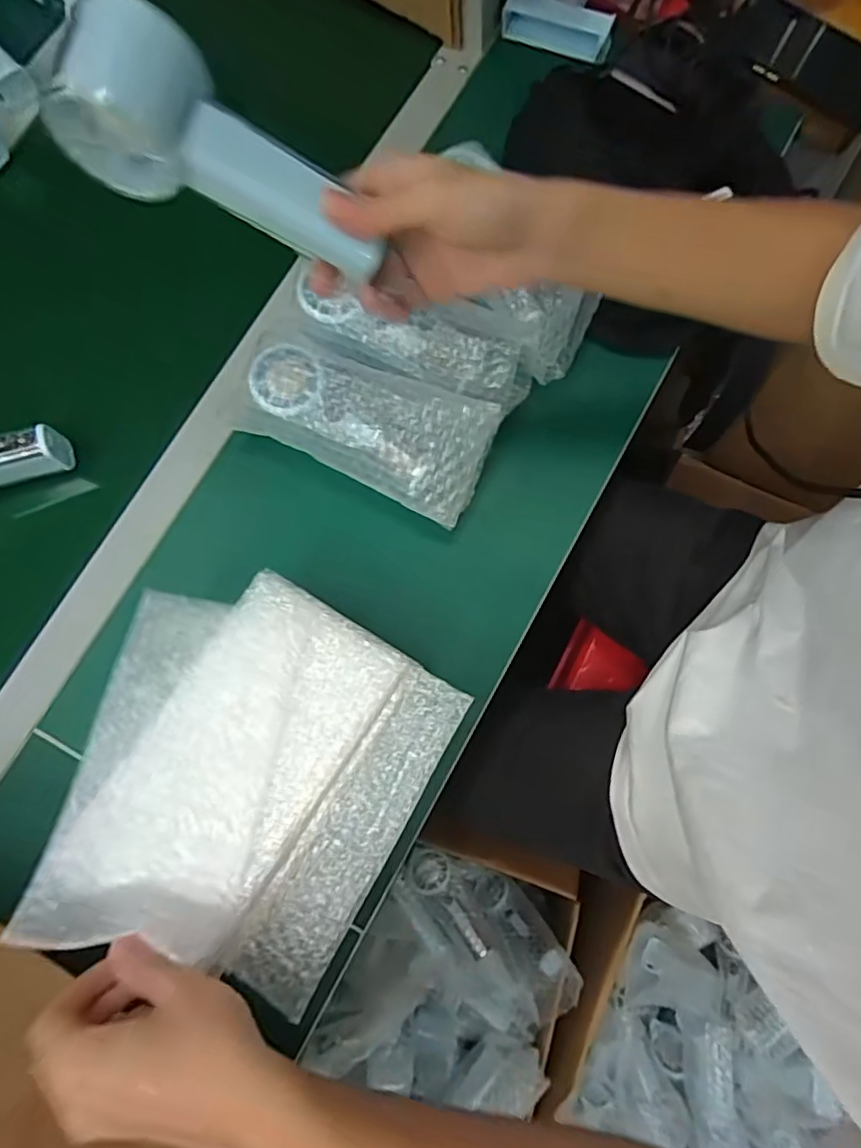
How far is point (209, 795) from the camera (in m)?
0.37
